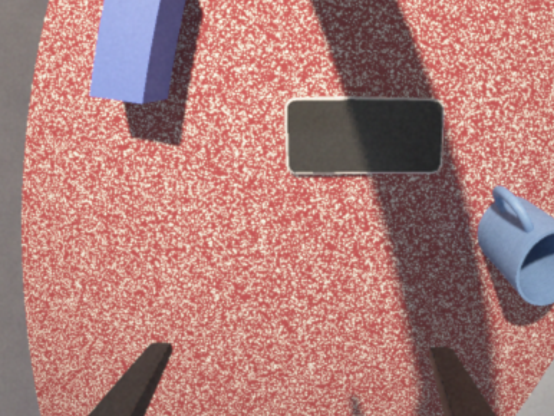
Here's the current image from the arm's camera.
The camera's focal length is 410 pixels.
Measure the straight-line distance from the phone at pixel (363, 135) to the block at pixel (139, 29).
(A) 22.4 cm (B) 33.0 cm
A

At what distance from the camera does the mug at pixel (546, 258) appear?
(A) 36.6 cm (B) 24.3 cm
A

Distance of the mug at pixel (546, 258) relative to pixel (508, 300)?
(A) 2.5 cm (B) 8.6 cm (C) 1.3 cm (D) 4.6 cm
B

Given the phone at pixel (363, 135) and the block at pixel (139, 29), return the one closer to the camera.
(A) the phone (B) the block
B

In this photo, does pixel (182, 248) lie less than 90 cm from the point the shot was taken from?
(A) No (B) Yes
B

